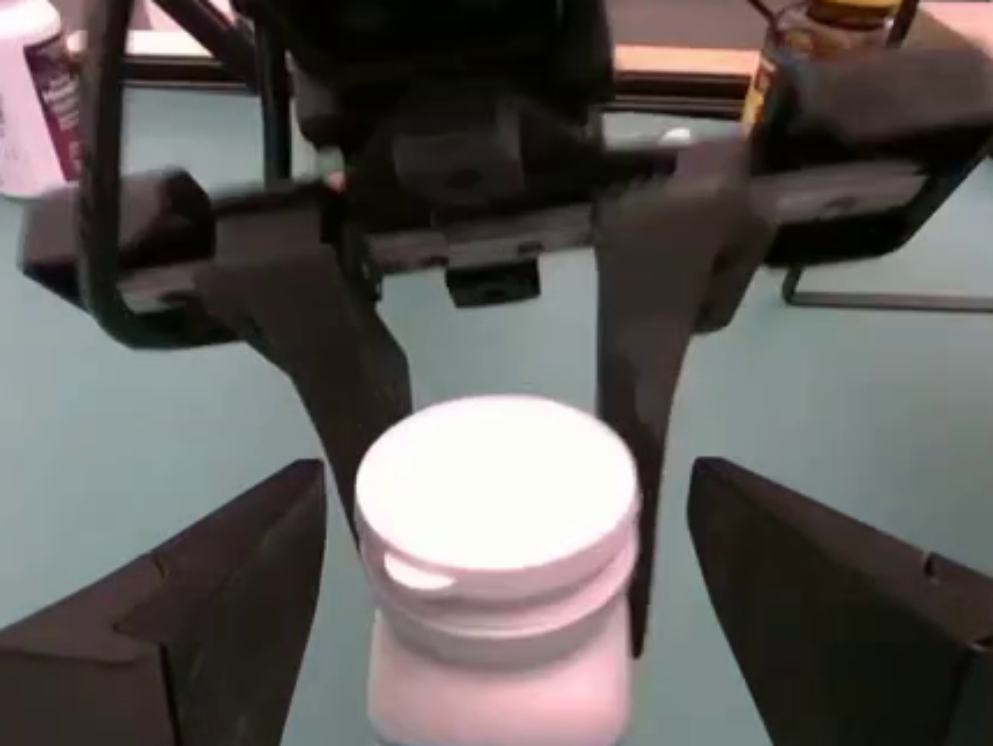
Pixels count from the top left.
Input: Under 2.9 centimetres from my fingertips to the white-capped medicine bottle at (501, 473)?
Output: Yes
